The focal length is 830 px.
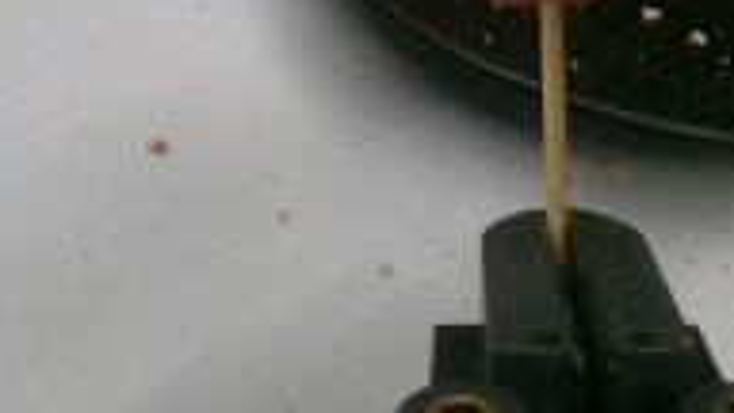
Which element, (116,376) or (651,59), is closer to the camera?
(116,376)

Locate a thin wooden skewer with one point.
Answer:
(548, 128)

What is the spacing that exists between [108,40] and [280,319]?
87mm

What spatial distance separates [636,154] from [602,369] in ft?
0.406

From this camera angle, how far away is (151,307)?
0.155m

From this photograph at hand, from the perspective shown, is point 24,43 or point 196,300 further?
point 24,43

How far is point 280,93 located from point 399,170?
0.035 metres

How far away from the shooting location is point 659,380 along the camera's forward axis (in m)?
0.067

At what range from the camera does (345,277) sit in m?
0.160

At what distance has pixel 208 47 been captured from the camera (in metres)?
0.202

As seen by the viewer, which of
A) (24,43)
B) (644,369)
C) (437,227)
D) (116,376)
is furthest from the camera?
(24,43)

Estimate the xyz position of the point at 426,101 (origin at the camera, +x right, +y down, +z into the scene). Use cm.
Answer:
(1.4, -2.4, 19.3)

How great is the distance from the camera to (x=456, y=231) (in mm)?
169

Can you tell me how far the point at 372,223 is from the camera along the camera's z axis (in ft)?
0.554

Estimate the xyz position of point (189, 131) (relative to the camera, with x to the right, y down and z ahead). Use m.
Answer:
(-0.037, -0.016, 0.184)

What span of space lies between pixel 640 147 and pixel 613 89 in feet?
0.074

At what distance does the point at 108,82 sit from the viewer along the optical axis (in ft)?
0.632

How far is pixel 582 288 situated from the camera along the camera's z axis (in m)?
0.081
